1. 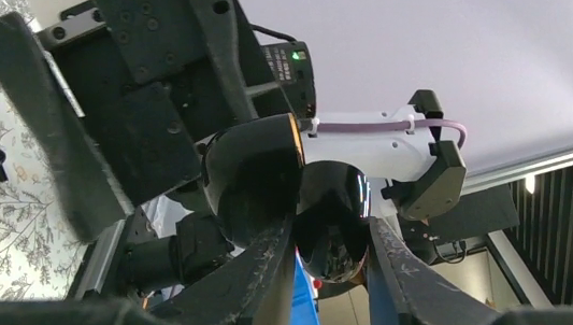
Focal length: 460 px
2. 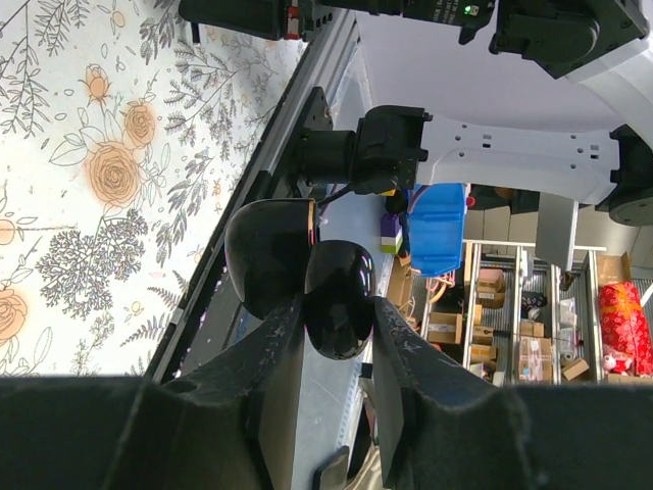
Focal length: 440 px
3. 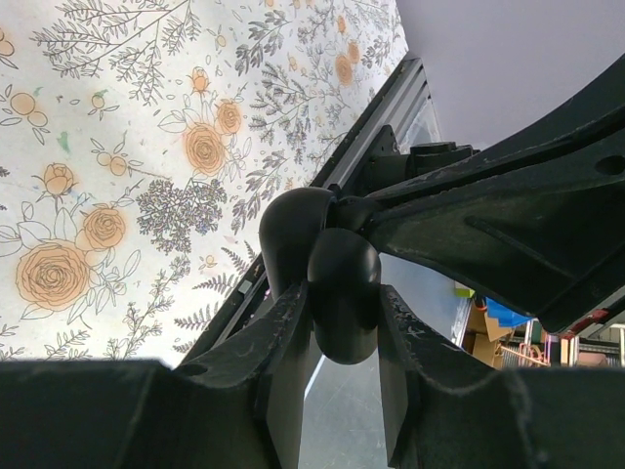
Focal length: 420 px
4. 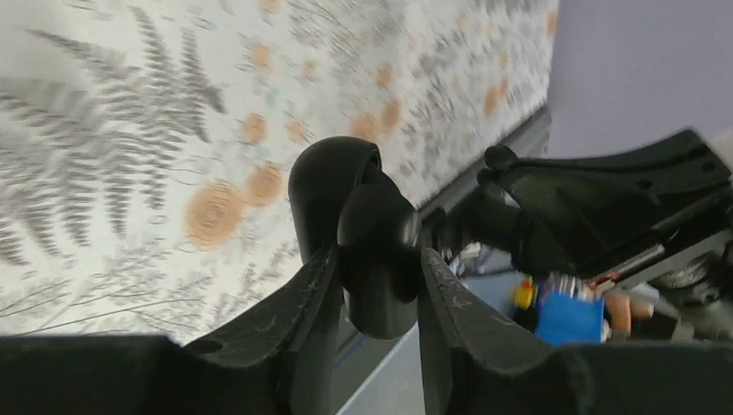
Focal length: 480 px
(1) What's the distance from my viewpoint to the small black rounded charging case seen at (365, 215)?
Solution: 12.4 cm
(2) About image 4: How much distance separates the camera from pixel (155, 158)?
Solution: 25.0 cm
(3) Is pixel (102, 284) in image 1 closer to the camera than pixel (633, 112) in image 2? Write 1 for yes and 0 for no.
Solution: 0
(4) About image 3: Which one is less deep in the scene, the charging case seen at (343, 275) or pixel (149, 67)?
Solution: The charging case seen at (343, 275)
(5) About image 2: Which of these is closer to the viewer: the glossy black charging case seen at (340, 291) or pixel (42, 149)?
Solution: The glossy black charging case seen at (340, 291)
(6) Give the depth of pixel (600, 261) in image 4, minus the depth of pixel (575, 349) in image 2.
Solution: -333.2 cm
